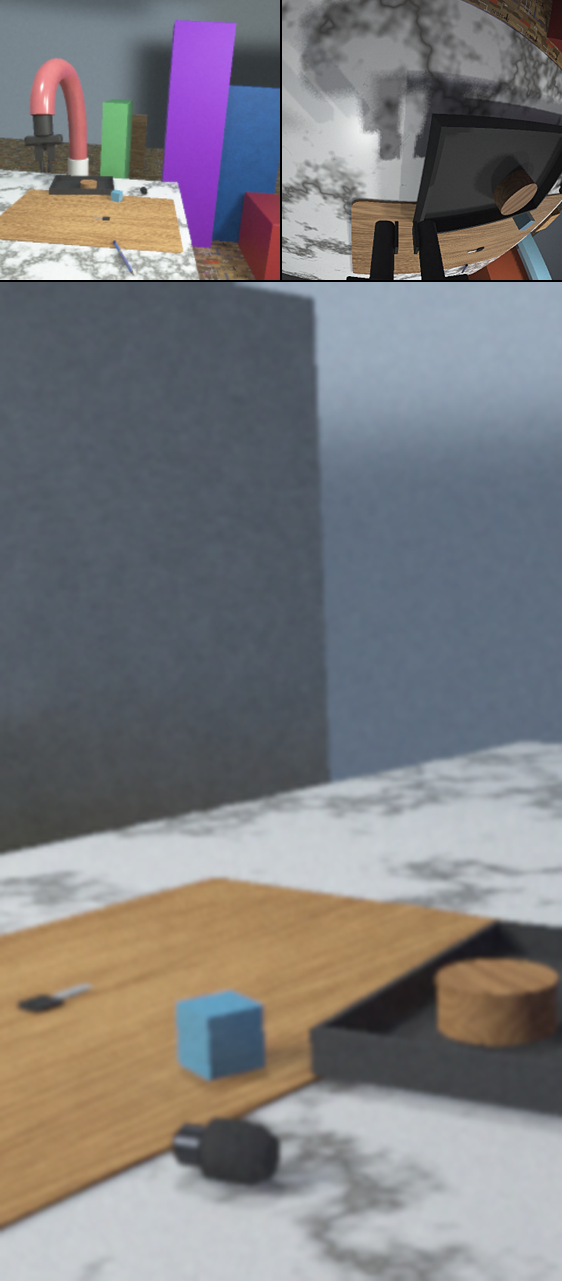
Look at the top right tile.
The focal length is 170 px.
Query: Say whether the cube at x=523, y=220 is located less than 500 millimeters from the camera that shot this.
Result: Yes.
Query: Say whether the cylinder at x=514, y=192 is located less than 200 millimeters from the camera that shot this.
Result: Yes.
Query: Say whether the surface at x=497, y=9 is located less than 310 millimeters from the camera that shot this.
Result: No.
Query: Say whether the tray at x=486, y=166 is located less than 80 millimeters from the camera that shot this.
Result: No.
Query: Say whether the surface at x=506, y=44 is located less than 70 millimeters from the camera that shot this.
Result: No.
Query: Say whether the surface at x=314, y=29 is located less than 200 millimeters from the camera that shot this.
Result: Yes.
